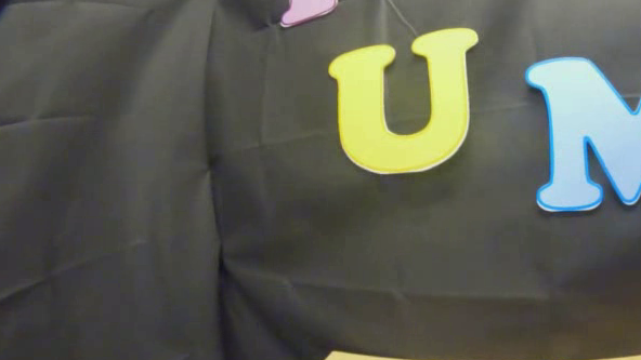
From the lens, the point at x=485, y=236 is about 24.2 inches away.
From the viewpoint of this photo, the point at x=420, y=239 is 27.3 inches away.
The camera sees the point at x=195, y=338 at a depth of 38.8 inches.
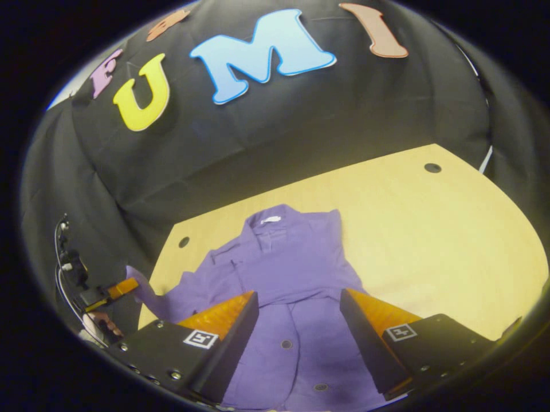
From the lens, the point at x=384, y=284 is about 9.5 inches away.
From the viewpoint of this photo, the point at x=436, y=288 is 7.0 inches away.
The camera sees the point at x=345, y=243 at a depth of 13.6 inches.
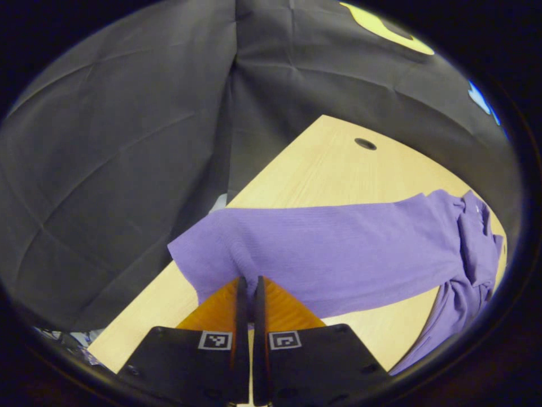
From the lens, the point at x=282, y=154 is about 12.5 inches away.
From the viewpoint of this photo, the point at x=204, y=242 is 6.4 inches away.
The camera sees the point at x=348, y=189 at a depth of 10.3 inches.
